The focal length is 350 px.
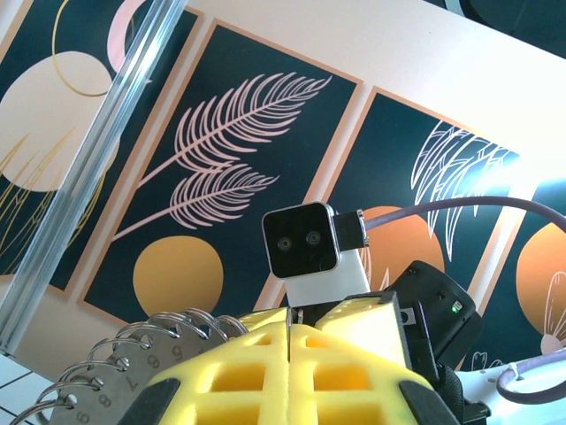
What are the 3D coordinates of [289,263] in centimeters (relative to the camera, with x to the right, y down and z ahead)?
(0.5, 3.0, 21.7)

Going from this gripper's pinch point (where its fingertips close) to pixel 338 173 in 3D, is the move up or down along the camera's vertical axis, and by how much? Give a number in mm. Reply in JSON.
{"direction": "up", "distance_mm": 114}

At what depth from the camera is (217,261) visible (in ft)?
2.22

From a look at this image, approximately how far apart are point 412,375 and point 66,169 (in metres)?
0.74

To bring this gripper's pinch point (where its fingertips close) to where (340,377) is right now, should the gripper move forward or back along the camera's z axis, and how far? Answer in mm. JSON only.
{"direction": "back", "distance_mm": 21}

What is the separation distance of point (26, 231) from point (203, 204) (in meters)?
0.32

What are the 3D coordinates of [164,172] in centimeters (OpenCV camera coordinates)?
(-23.0, -8.3, 69.0)

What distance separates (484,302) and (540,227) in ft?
0.58

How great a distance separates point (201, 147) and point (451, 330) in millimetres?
566

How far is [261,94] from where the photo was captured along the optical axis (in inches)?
27.21

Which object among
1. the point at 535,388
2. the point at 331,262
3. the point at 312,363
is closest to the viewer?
the point at 312,363

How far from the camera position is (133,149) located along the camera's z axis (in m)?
0.69

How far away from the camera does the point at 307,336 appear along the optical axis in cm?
8.3

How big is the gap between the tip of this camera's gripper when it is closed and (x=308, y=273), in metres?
0.12

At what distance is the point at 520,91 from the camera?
67.0 cm

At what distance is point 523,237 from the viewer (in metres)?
0.66

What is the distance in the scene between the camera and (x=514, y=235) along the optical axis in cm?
65.6

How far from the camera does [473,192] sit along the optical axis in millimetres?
664

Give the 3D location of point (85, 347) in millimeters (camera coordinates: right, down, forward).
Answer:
(-380, 258, 672)

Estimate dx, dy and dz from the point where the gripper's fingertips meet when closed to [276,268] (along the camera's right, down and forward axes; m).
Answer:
(-0.004, 0.000, 0.125)

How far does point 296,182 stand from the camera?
0.68 metres

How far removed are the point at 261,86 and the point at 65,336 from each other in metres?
0.62

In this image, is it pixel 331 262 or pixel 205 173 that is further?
pixel 205 173

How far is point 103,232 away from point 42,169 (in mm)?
156

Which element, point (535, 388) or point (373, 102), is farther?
point (373, 102)

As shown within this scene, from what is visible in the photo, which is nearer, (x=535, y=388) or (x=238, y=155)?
(x=535, y=388)

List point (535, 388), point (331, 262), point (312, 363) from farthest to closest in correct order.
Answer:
point (535, 388)
point (331, 262)
point (312, 363)
